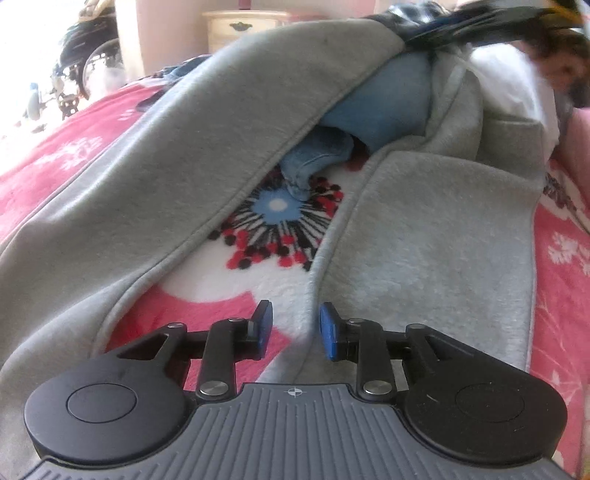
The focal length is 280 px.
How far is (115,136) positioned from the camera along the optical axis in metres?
0.282

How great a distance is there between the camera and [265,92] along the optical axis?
0.222 meters

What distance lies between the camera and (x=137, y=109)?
32.7 centimetres

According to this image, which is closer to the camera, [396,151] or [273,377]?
[273,377]

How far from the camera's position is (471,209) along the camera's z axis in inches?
8.99

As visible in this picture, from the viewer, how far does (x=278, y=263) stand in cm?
20.1

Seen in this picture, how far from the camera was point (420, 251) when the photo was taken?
20.1 centimetres

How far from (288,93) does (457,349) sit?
24.0cm

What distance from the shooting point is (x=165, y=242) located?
7.73 inches

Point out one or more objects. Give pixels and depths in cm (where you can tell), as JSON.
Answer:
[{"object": "pink floral blanket", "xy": [55, 177]}, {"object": "grey fleece garment", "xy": [424, 229], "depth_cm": 21.5}]

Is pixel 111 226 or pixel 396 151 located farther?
pixel 396 151

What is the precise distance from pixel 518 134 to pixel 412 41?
7.33 inches

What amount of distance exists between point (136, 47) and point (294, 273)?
1.647m

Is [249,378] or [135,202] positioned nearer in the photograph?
[249,378]

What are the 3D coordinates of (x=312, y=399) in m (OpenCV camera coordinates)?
(0.003, 0.037, 0.060)

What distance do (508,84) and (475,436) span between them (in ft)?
1.259

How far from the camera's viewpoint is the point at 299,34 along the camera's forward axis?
0.227m

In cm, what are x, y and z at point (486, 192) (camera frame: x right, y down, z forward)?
(19.5, -5.6, 23.8)
